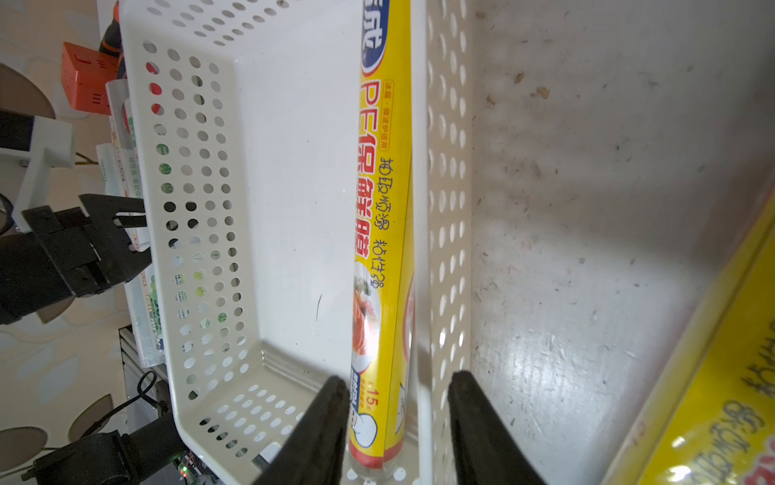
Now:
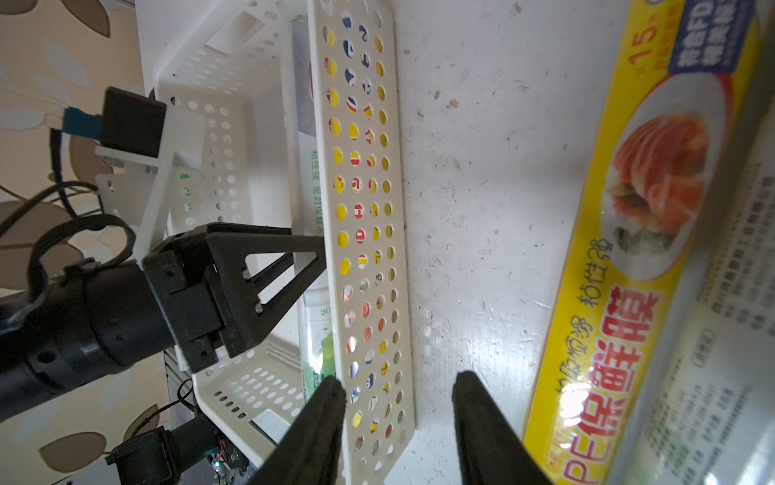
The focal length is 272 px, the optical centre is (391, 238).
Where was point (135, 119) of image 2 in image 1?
moved
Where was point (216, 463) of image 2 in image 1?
[183, 468]
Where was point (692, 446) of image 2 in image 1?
out of view
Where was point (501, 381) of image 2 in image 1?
[562, 432]
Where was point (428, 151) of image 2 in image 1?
[496, 150]
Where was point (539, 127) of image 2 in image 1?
[666, 137]
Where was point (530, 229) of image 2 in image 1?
[631, 264]
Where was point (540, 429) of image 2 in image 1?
out of view
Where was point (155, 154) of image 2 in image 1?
moved
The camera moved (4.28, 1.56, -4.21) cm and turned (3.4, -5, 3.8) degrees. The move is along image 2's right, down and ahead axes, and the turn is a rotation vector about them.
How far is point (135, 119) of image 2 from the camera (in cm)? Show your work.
Match in image 1: it moved, so can't triangulate
Estimated depth ≈ 15.5 cm
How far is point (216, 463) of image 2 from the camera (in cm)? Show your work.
Match in image 1: (183, 468)
Lens distortion: small, but non-square pixels can throw off triangulation
Estimated depth ≈ 47.3 cm
